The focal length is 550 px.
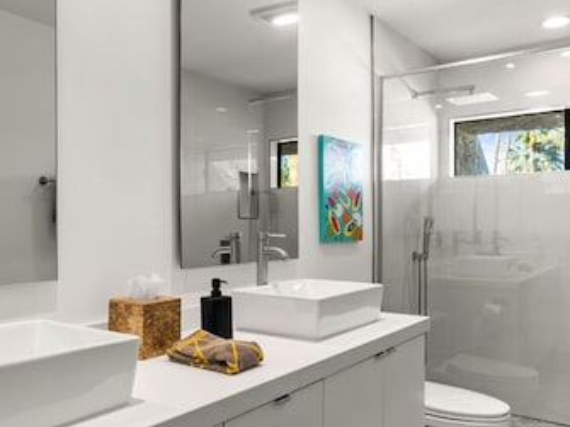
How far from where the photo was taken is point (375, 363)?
178 centimetres

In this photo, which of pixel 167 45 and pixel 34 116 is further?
pixel 167 45

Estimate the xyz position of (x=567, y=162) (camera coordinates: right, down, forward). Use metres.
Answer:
(1.58, -0.28, 3.13)

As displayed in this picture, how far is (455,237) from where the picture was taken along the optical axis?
2.93 meters

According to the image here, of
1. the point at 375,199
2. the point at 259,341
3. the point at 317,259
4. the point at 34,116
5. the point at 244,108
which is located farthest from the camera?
the point at 375,199

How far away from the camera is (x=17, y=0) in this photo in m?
1.41

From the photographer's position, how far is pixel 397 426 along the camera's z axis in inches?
74.5

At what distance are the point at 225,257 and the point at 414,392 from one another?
2.80 feet

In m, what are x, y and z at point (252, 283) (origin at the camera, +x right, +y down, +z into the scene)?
(-0.13, 0.28, 2.21)

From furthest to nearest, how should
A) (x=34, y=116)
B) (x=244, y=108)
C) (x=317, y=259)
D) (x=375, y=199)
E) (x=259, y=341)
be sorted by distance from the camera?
(x=375, y=199) → (x=317, y=259) → (x=244, y=108) → (x=259, y=341) → (x=34, y=116)

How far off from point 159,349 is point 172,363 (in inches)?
3.7

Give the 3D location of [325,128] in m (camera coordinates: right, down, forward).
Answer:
(0.20, -0.41, 2.70)

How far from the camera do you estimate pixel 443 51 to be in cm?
374

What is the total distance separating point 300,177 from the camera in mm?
2497

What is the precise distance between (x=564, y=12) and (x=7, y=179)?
2.99 m

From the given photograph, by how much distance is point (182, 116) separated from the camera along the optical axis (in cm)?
187

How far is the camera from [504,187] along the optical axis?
2.87 meters

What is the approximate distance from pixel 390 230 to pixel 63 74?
6.74ft

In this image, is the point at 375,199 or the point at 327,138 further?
the point at 375,199

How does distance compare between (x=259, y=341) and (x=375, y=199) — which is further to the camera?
(x=375, y=199)

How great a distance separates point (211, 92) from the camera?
200 cm

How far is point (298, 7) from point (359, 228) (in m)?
1.15

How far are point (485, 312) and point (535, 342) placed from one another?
283mm
